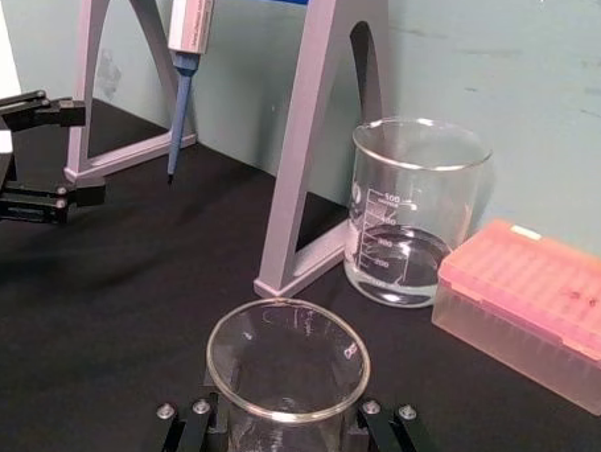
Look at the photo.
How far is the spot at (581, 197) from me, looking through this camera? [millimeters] Maybe 377 millimeters.
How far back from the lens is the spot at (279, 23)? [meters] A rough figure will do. 0.49 meters.
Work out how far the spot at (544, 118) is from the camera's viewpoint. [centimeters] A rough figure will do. The spot at (544, 118) sits about 37 centimeters away.
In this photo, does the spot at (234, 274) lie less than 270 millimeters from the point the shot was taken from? no
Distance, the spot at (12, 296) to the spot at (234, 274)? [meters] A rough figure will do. That's roughly 0.17 meters.
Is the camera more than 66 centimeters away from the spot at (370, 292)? no
